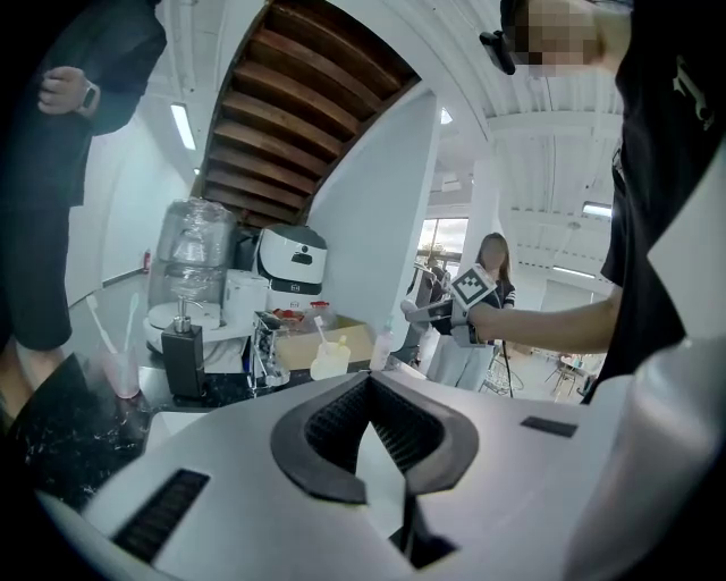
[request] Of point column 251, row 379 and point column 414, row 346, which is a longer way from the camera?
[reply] point column 414, row 346
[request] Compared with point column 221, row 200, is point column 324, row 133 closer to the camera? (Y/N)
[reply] Y
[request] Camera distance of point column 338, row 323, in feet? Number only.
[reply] 4.2
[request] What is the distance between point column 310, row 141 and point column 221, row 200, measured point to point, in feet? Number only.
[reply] 4.2
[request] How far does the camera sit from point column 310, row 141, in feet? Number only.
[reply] 4.1
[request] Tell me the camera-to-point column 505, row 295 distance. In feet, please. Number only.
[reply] 2.9
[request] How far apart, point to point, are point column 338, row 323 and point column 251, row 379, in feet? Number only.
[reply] 3.2
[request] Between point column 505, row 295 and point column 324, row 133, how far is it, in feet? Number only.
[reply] 6.5
